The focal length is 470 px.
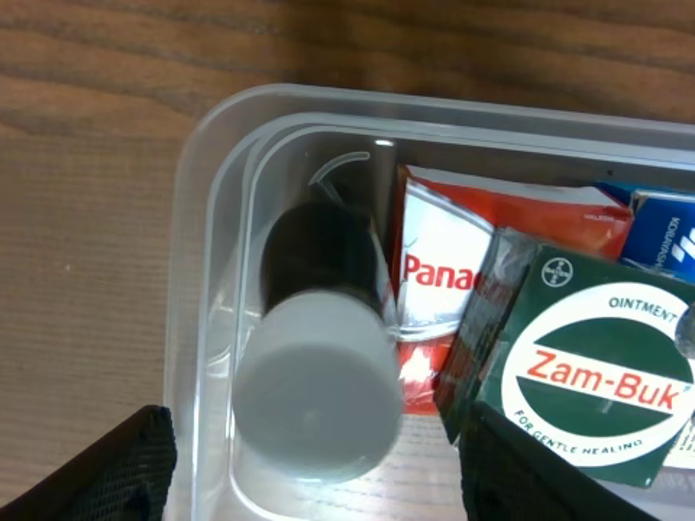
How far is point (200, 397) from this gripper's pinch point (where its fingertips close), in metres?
0.13

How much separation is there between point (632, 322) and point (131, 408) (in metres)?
0.20

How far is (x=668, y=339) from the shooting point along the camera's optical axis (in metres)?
0.13

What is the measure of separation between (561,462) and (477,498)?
0.081ft

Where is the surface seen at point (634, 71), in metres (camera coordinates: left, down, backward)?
(-0.099, -0.066, -0.172)

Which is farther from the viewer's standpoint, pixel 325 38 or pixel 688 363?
pixel 325 38

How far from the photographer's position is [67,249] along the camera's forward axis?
185mm

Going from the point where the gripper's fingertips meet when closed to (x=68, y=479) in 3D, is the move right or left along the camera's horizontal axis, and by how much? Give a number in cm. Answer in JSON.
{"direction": "left", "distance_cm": 2.8}

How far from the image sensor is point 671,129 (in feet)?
0.58

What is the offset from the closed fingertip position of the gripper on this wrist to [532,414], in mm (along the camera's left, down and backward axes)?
(-59, 8, -37)

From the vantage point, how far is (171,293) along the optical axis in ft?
0.63

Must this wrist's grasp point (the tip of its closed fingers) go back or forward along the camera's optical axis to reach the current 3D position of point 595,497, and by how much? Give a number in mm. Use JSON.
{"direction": "back", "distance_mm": 33}

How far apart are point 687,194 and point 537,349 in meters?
0.08

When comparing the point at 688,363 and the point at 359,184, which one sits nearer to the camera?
the point at 688,363

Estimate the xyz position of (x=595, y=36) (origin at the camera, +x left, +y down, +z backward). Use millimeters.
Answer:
(-85, -77, -168)

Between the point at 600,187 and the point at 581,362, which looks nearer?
the point at 581,362

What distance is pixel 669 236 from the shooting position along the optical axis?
0.16 metres

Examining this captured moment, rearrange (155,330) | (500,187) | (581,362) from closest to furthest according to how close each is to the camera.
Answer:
(581,362) → (500,187) → (155,330)

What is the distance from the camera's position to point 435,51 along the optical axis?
0.17m

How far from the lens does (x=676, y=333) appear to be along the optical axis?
0.13m

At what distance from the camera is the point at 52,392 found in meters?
0.20

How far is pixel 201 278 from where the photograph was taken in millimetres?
190

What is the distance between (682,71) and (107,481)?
209 millimetres

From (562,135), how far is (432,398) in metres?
0.10

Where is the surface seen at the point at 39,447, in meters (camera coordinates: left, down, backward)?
(0.149, 0.091, -0.213)

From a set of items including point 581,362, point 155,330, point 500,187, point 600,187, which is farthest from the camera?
point 155,330

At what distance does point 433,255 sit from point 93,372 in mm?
160
